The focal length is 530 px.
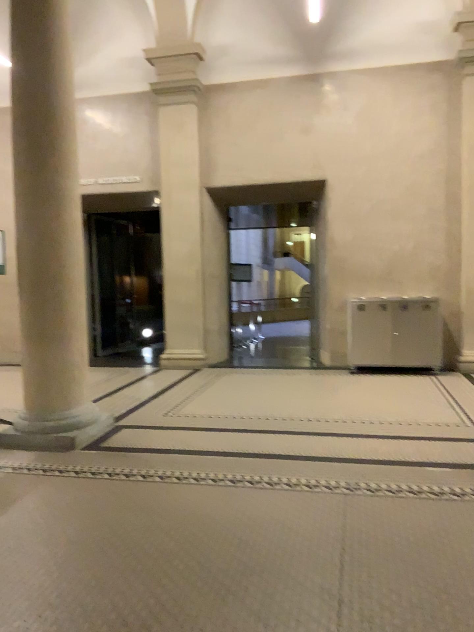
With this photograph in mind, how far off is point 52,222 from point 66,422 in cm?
167

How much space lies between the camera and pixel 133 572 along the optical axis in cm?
240

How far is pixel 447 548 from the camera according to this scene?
2.55 m

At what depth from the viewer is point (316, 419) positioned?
4.79 metres

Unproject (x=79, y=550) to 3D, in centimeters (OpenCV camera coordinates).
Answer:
(-78, 119, 260)

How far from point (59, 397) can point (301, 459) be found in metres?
2.03

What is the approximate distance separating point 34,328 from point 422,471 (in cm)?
318

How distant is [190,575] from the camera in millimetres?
2379

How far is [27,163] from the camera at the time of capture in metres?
4.30

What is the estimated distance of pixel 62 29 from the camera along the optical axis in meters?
4.23

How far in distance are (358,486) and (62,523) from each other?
179 cm

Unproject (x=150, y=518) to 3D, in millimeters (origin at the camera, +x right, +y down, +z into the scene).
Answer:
(-478, 1171, 2943)

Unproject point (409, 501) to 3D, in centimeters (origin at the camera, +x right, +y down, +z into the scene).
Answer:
(102, 113, 309)

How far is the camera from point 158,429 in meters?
4.64

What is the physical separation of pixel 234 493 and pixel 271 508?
31cm

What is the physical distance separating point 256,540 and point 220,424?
2124 mm

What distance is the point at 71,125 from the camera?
4305 millimetres

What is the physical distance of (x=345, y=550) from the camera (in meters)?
2.55
